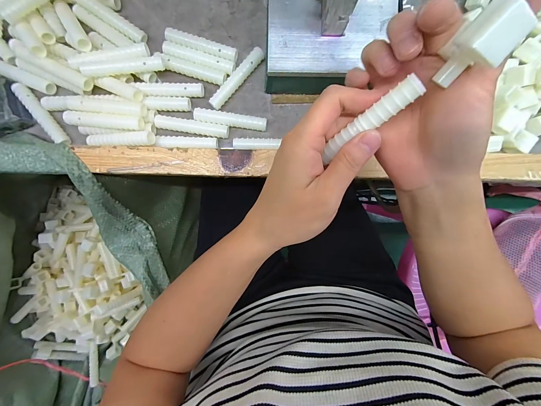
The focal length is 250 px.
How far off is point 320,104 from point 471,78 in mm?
82

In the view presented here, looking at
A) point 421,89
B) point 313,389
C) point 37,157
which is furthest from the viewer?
point 37,157

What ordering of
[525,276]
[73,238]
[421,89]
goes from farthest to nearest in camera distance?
[73,238], [525,276], [421,89]

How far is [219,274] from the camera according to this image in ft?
0.69

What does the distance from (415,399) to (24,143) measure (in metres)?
0.43

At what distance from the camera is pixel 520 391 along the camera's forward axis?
0.19 m

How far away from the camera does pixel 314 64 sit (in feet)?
0.78

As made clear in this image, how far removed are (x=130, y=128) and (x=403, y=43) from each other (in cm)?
25.5

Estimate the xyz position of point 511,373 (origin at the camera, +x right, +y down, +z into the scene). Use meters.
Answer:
(0.192, 0.136, 0.200)

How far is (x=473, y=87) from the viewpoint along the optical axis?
0.14m

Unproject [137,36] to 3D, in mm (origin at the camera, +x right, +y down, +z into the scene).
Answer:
(-144, -181, 273)

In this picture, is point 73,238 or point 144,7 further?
point 73,238

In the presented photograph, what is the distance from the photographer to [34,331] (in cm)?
43.7

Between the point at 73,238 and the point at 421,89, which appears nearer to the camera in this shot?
the point at 421,89

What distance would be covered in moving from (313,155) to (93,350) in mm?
583

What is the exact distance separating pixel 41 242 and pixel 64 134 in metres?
0.30

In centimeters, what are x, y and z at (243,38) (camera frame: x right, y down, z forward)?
(-3.1, -18.7, 28.4)

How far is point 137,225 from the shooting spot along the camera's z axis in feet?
1.18

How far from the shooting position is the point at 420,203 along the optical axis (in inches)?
7.32

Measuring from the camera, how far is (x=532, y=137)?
26.3 centimetres

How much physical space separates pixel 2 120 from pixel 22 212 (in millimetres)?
417

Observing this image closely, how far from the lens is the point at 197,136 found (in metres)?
0.28
